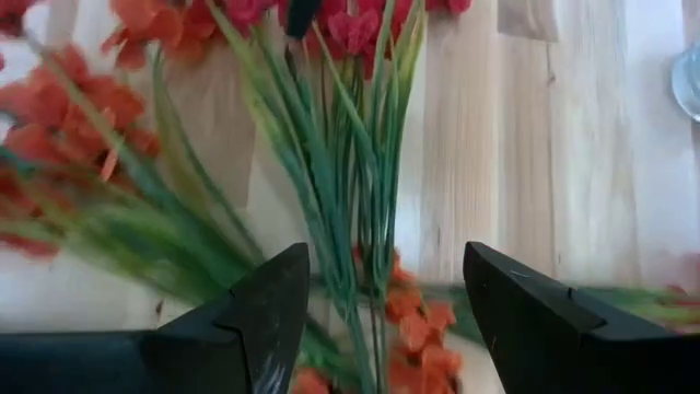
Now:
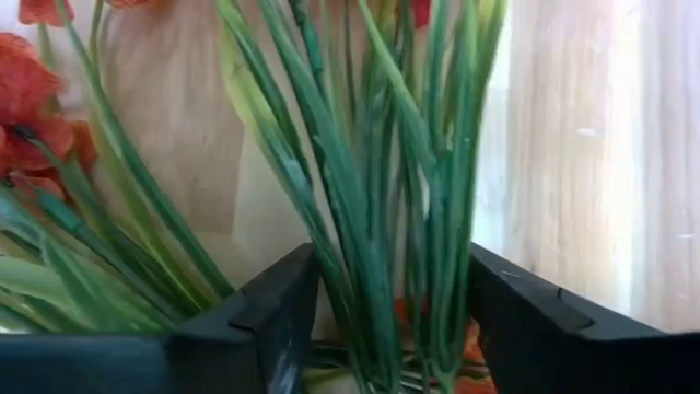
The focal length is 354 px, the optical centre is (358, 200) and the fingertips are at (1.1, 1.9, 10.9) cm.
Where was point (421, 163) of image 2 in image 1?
[368, 160]
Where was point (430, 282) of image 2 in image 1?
[373, 236]
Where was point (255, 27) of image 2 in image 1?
[266, 78]
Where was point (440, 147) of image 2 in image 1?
[378, 150]
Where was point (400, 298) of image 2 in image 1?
[357, 241]
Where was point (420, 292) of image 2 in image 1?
[368, 242]
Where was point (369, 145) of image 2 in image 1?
[336, 149]
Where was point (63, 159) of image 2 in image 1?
[142, 154]
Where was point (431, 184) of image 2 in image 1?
[374, 172]
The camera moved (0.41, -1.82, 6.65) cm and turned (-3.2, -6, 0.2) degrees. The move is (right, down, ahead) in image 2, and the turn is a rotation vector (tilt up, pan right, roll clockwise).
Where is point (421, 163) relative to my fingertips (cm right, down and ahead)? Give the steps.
Match in image 1: (368, 160)
Lens distortion: small
Corrected for the turn = (368, 160) rotated by (3.2, 6, -0.2) degrees = (405, 139)
Parallax in y = 139 - 163 = -24 px
Pixels from centre = 139 - 200 = -61 px
Depth = (focal length × move down - pixels from centre × move ahead) / parallax = (354 × (-1.82) - (-61) × 6.65) / (-24) = (-644.28 - (-405.65)) / (-24) = -238.63 / (-24) = 9.9 cm
Right of the camera = (x - centre x) × depth / focal length = (421 - 358) × 9.9 / 354 = 1.8 cm
Down from the camera = (y - centre y) × depth / focal length = (163 - 200) × 9.9 / 354 = -1.0 cm
From the fingertips = (right, down, depth) - fingertips = (1.8, -1.0, 9.9) - (1.1, 1.9, 10.9) = (0.7, -2.9, -1.0) cm
Between the fingers? no
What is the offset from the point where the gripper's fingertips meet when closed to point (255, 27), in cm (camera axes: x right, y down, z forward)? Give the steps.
Match in image 1: (266, 78)
Lens distortion: small
Corrected for the turn = (266, 78) rotated by (3.2, 6, -0.2) degrees = (303, 59)
Parallax in x = 303 - 255 = 48 px
Pixels from centre = 303 - 358 = -55 px
Depth = (focal length × move right - pixels from centre × move ahead) / parallax = (354 × 0.41 - (-55) × 6.65) / 48 = (145.14 - (-365.75)) / 48 = 510.89 / 48 = 10.6 cm
Right of the camera = (x - centre x) × depth / focal length = (255 - 358) × 10.6 / 354 = -3.1 cm
Down from the camera = (y - centre y) × depth / focal length = (27 - 200) × 10.6 / 354 = -5.2 cm
From the fingertips = (right, down, depth) - fingertips = (-3.1, -5.2, 10.6) - (1.1, 1.9, 10.9) = (-4.2, -7.1, -0.3) cm
Between the fingers? no
